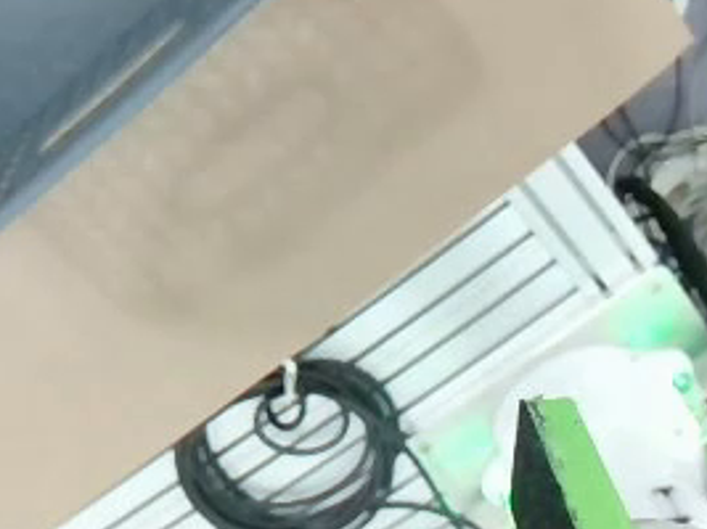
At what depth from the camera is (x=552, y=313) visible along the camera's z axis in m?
0.694

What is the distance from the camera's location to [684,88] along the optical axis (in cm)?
138.6

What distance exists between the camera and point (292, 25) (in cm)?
44.0

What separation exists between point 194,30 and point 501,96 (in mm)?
185

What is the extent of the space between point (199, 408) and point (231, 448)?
201 millimetres

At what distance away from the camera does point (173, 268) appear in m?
0.495

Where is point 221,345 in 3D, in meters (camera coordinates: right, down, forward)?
(-0.071, 0.044, 0.519)

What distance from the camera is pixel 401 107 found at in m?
0.462

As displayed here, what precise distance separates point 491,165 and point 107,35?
0.199 metres

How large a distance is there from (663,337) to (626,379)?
0.148 ft

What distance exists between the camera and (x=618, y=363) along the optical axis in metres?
0.693

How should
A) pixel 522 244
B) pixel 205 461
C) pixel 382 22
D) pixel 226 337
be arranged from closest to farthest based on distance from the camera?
pixel 382 22
pixel 226 337
pixel 522 244
pixel 205 461

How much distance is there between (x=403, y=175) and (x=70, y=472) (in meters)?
0.270

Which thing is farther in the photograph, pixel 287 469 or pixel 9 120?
pixel 287 469

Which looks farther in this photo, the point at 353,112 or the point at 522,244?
the point at 522,244

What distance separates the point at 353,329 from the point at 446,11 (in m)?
0.304

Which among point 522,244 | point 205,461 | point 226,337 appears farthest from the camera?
point 205,461

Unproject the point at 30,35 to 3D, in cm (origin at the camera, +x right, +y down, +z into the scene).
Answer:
(-15.3, -10.8, 43.0)

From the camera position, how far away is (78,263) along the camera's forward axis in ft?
1.608

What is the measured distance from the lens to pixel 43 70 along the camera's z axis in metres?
0.438

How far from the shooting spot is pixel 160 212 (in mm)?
480

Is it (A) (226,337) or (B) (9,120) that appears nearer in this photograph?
(B) (9,120)

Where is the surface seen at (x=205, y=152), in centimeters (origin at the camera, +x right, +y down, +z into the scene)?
(-7.3, -5.5, 46.6)
